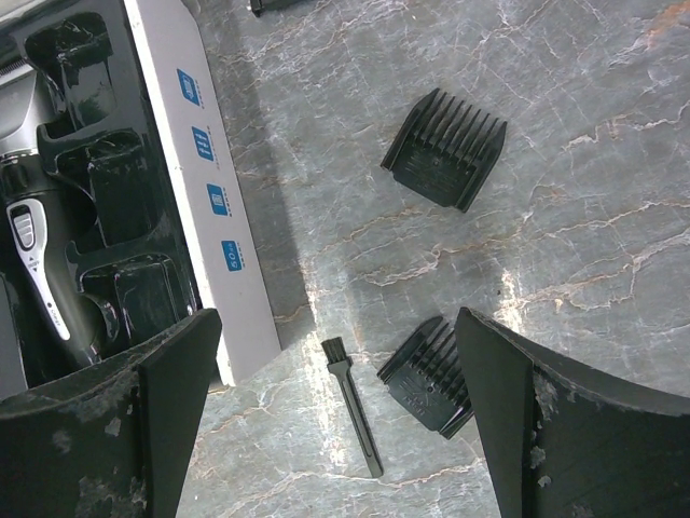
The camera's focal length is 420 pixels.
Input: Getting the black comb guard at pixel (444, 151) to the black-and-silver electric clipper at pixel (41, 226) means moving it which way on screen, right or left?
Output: left
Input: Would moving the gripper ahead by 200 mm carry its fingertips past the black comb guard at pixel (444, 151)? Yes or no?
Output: Yes
